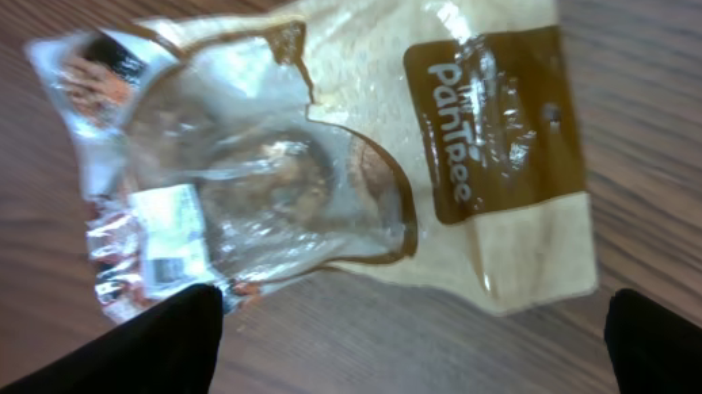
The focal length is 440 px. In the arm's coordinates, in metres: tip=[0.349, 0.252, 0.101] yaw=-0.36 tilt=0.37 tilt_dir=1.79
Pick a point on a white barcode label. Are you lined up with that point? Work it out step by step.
White barcode label: pixel (174, 266)
Spot straight below the gripper: (464, 200)
Error right in the image ≈ -0.132 m
Error up in the image ≈ -0.034 m
Image right, in the arm's axes = (cos(yaw), sin(yaw)) = (cos(-0.36), sin(-0.36)) = (0.936, -0.352)
Image up, in the arm's axes = (-sin(yaw), cos(yaw)) = (0.352, 0.936)
Move = error right × image right + error up × image up = -0.132 × (0.936, -0.352) + (-0.034) × (0.352, 0.936) = (-0.136, 0.015) m
New position = tip + move = (0.349, 0.252) + (-0.136, 0.015) = (0.213, 0.267) m
Distance to move = √((-0.136)² + 0.015²) = 0.137 m
Lined up (within 0.02 m)? 0.137 ≥ 0.02, so no
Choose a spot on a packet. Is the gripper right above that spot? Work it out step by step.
Packet: pixel (336, 132)
Spot straight below the gripper: (464, 200)
Error right in the image ≈ -0.057 m
Error up in the image ≈ 0.029 m
Image right, in the arm's axes = (cos(yaw), sin(yaw)) = (cos(-0.36), sin(-0.36)) = (0.936, -0.352)
Image up, in the arm's axes = (-sin(yaw), cos(yaw)) = (0.352, 0.936)
Move = error right × image right + error up × image up = -0.057 × (0.936, -0.352) + 0.029 × (0.352, 0.936) = (-0.043, 0.047) m
New position = tip + move = (0.349, 0.252) + (-0.043, 0.047) = (0.306, 0.299) m
Distance to move = √((-0.043)² + 0.047²) = 0.064 m
Lined up (within 0.02 m)? 0.064 ≥ 0.02, so no
